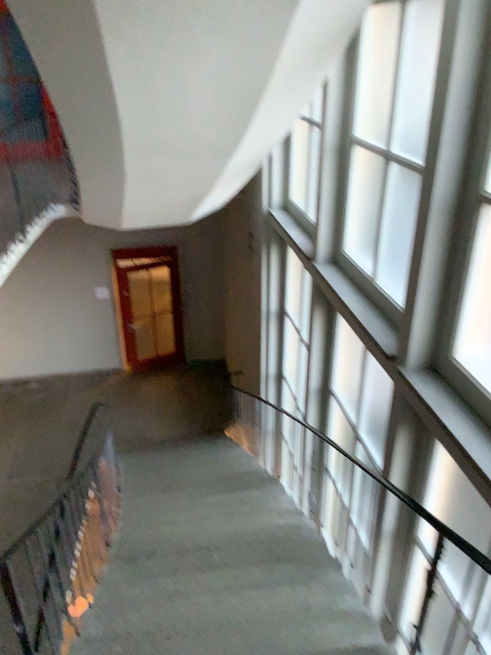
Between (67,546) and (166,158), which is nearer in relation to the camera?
(67,546)

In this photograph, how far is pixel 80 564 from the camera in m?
2.94

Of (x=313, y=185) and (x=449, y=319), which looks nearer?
(x=449, y=319)

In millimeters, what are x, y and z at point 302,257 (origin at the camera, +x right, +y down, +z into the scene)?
(505, -619, 4816)

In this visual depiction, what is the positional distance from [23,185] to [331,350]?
300cm

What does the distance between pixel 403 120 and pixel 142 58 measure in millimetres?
1592

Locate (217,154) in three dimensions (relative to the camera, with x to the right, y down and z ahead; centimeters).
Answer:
(-19, -117, 369)

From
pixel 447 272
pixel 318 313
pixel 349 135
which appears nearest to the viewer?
pixel 447 272

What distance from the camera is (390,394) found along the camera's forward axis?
3290mm

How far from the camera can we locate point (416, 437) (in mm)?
3135

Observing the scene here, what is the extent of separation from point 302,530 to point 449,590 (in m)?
1.60

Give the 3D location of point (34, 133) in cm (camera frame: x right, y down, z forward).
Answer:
(-166, -152, 428)

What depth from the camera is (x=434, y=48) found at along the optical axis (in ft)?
8.81

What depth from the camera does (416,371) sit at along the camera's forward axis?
2.97m

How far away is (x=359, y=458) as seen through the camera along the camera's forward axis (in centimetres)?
453

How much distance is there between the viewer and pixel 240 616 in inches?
124

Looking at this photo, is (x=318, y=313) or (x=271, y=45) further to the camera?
(x=318, y=313)

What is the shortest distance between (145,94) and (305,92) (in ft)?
2.96

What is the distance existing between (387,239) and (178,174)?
5.27 ft

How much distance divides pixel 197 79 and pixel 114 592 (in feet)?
10.2

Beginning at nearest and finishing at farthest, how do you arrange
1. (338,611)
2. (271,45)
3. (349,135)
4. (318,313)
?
(271,45) < (338,611) < (349,135) < (318,313)

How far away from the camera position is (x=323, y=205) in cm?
425

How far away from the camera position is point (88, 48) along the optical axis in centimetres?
232
